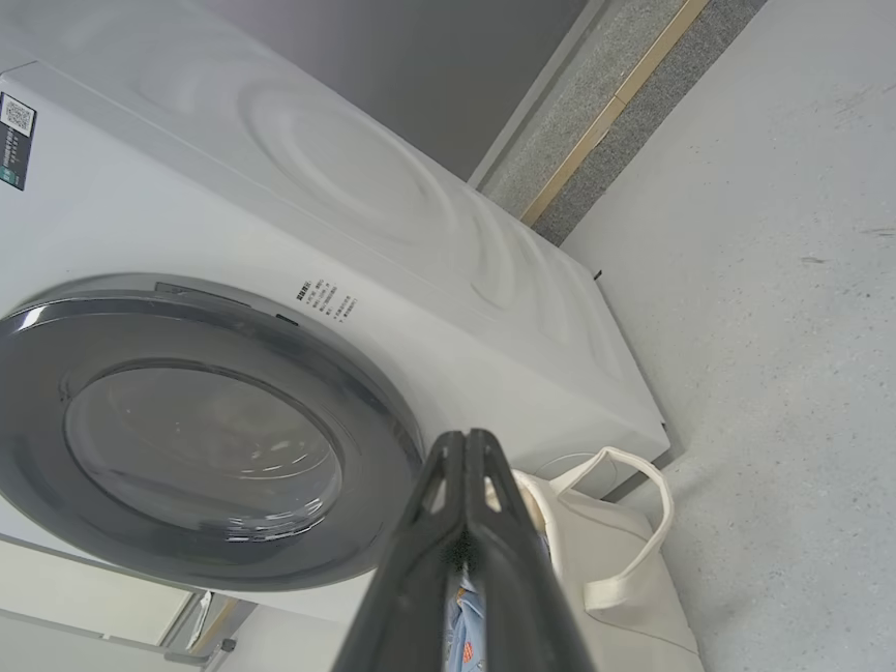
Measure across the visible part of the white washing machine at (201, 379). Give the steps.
True span ≈ 69.0 cm
Edge pixels: (153, 575), (281, 60)
Span in the image = sqrt((281 - 153)^2 + (575 - 60)^2) = 531 px
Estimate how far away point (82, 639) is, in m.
1.867
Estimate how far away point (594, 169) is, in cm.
103.1
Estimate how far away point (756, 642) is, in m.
0.469
